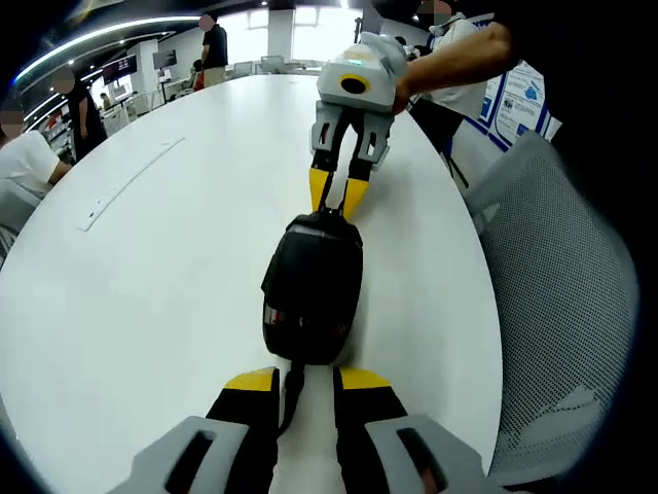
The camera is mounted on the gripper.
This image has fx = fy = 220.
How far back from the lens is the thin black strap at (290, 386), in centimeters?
approximately 13.0 cm
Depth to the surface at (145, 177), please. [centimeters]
approximately 28.4 cm
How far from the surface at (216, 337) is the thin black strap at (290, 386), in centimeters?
approximately 7.3 cm
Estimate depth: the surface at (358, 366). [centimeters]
approximately 15.2 cm
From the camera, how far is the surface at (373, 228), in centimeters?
approximately 23.5 cm
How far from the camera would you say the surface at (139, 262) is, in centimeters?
approximately 18.6 cm
